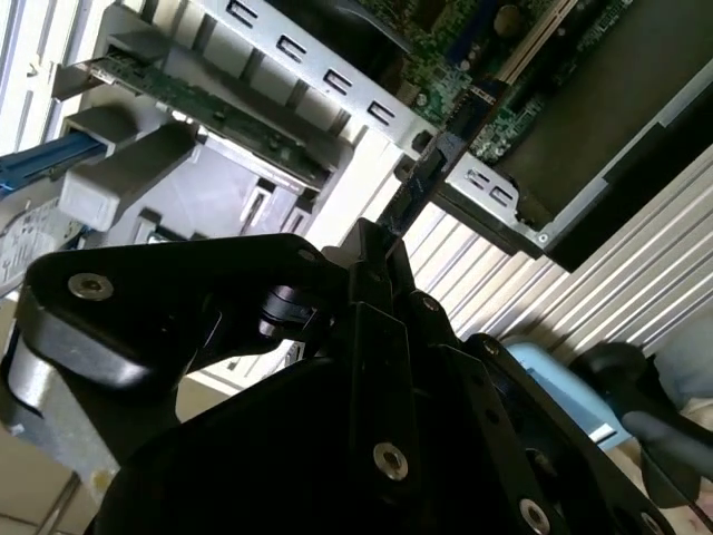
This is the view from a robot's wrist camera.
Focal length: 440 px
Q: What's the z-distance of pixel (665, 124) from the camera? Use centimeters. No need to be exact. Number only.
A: 19
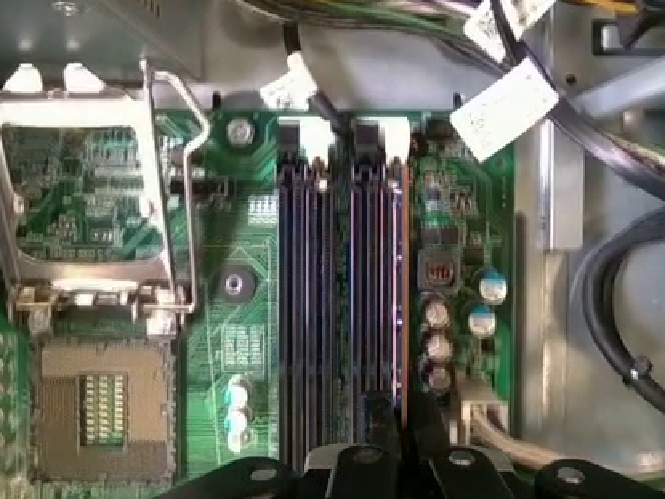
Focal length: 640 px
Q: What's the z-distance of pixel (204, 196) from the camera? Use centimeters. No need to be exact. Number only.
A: 18
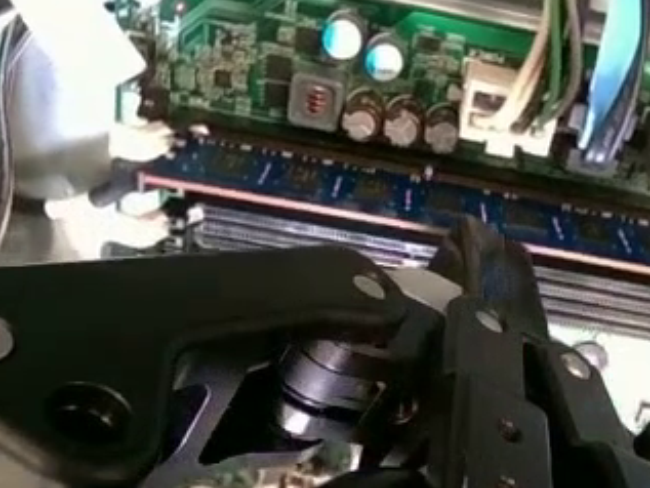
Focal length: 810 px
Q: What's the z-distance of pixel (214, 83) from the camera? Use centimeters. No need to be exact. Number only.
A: 19
